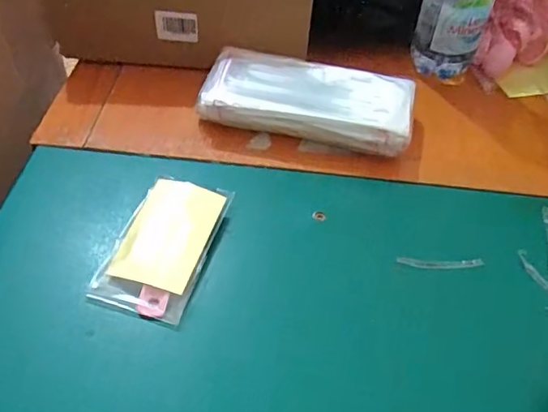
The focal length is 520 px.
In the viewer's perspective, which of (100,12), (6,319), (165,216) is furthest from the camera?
(100,12)

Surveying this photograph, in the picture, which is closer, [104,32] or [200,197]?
[200,197]

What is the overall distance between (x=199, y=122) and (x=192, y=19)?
0.105 metres

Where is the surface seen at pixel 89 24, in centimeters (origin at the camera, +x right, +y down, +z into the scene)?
(-19.1, -18.8, 53.9)

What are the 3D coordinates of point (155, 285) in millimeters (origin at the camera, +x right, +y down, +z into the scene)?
(-84, 56, 366)

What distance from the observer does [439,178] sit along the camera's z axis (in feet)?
1.521

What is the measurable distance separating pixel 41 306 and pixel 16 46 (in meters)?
0.297

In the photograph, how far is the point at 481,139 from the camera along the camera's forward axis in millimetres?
509

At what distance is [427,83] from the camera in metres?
0.546

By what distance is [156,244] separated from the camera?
0.386 metres

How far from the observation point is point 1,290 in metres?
0.362

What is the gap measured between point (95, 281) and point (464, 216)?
0.299 metres

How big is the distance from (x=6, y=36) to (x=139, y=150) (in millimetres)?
188

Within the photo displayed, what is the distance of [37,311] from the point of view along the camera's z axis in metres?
0.362

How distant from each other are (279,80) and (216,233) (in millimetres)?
163

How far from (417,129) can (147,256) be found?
282 mm

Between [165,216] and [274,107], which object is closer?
[165,216]

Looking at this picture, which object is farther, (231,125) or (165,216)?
(231,125)

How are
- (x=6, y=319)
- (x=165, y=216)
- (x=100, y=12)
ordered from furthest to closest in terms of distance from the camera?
(x=100, y=12) → (x=165, y=216) → (x=6, y=319)

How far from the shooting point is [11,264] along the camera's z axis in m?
0.376

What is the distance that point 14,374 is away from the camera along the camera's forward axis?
344 mm

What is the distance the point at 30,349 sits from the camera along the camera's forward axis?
0.352 metres

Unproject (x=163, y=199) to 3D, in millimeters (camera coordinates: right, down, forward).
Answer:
(-88, -5, 414)
